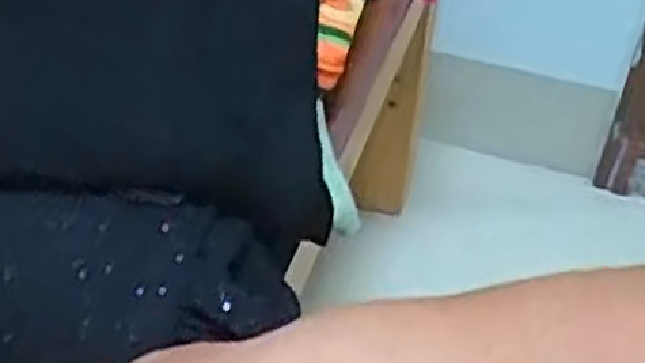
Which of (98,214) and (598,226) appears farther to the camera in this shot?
(598,226)

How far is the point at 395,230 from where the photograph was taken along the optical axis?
1329 millimetres

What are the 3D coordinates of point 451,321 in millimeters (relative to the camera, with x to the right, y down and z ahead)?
(50, 55, 412)

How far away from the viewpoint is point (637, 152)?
1.228 metres

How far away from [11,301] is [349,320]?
17.7 cm

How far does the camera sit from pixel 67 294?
483mm

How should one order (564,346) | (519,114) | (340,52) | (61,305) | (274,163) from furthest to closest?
(519,114), (340,52), (274,163), (61,305), (564,346)

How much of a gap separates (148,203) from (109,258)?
3.8 centimetres

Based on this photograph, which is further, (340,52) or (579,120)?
(579,120)

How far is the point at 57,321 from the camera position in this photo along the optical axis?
0.485 meters

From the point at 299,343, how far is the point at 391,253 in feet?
3.118

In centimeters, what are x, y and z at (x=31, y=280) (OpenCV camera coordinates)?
(-13.6, 4.7, 48.3)

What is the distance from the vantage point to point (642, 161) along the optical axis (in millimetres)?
1237

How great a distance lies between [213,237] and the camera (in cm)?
50.7

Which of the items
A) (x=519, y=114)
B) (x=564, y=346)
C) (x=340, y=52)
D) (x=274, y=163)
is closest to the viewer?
(x=564, y=346)

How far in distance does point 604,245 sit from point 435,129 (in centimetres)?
26.2

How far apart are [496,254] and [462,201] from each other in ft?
0.285

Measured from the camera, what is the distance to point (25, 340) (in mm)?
494

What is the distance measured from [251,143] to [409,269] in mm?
837

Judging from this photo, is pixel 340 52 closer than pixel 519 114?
Yes

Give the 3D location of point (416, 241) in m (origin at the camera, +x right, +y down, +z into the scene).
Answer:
(0.120, 0.076, 1.349)

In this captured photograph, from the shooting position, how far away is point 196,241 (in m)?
0.503

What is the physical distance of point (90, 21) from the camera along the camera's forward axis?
0.556 metres
